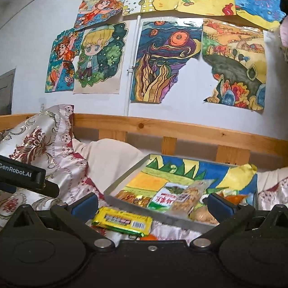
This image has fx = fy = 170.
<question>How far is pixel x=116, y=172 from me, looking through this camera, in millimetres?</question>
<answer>503 mm</answer>
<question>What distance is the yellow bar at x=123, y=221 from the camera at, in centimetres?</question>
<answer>29 cm</answer>
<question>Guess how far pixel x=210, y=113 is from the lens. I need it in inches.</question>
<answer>23 in</answer>
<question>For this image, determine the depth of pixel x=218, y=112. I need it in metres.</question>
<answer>0.56 m</answer>
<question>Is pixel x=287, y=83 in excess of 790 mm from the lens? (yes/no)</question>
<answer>no</answer>
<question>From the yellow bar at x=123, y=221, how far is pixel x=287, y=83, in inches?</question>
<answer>28 in</answer>
